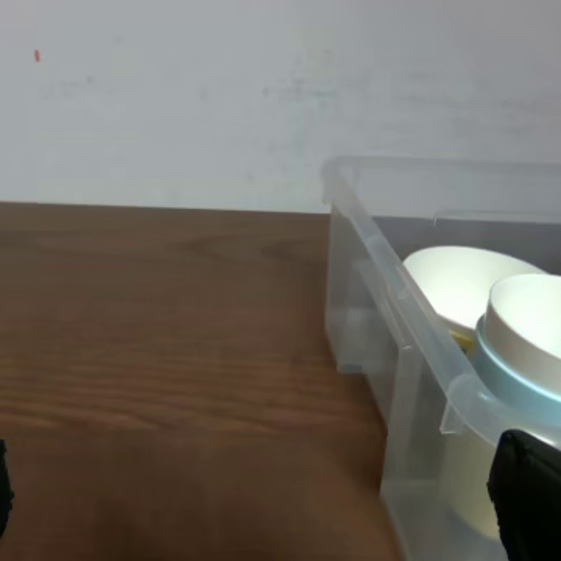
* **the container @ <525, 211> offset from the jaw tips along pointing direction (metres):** 0.32
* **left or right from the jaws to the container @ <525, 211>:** right
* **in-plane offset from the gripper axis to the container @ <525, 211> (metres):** 0.23 to the right, then 0.05 down
